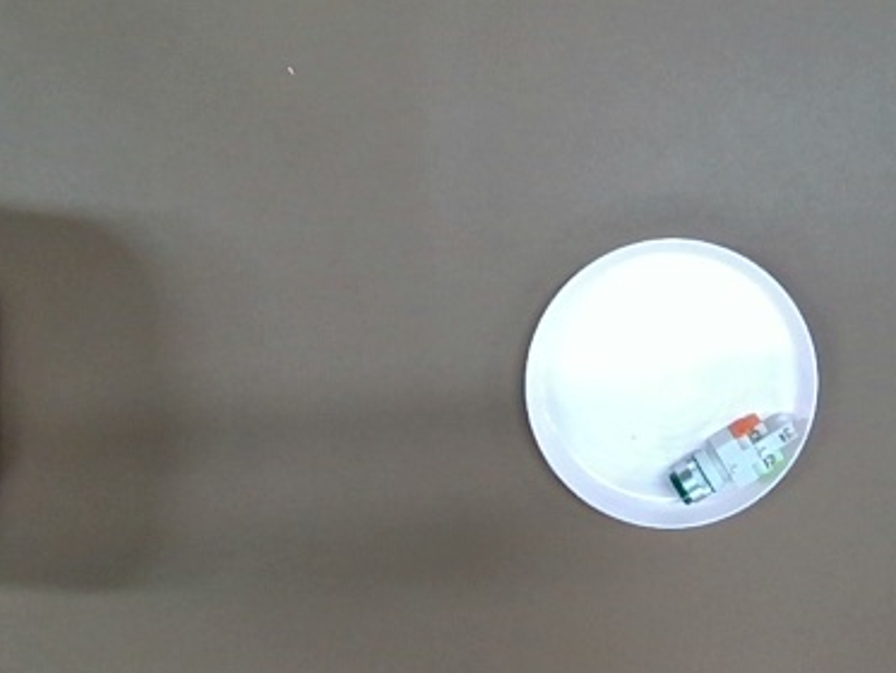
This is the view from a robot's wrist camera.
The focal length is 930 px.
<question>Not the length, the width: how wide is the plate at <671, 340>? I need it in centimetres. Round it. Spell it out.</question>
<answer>Eighteen centimetres</answer>
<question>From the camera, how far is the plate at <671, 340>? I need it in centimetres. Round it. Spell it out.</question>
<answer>Sixty centimetres</answer>
